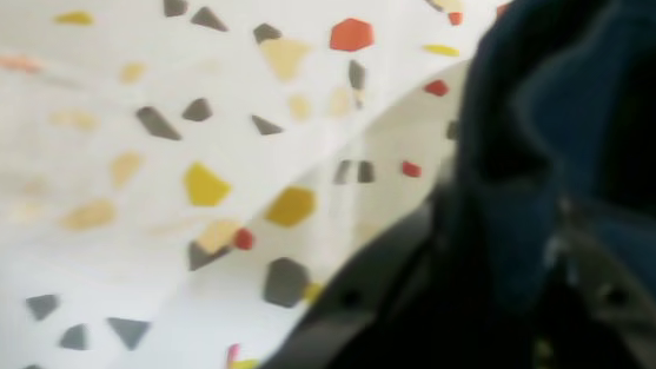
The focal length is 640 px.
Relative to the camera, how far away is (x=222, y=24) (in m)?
0.211

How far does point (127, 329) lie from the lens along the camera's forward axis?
0.186 m

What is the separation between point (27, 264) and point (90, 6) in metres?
0.074

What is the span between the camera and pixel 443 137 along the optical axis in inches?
8.49

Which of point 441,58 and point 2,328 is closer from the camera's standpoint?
point 2,328

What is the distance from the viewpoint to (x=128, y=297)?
0.189 metres

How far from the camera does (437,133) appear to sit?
0.706 feet

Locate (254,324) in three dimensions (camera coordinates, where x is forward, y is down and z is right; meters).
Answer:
(0.191, 0.040, -0.019)

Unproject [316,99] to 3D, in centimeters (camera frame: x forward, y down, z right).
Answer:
(21.1, -2.6, -0.2)

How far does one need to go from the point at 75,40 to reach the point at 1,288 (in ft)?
0.229

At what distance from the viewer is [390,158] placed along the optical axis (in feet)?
0.689

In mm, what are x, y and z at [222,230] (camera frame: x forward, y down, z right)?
(196, 14, -28)

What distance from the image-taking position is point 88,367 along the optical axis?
0.183 metres

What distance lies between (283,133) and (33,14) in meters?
0.071

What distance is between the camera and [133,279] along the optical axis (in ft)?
0.622

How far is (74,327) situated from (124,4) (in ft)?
0.301

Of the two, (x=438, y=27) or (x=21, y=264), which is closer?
(x=21, y=264)

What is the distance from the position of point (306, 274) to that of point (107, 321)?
0.053 meters

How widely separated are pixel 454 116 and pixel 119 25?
102 millimetres

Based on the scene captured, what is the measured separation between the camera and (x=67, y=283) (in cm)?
18.7
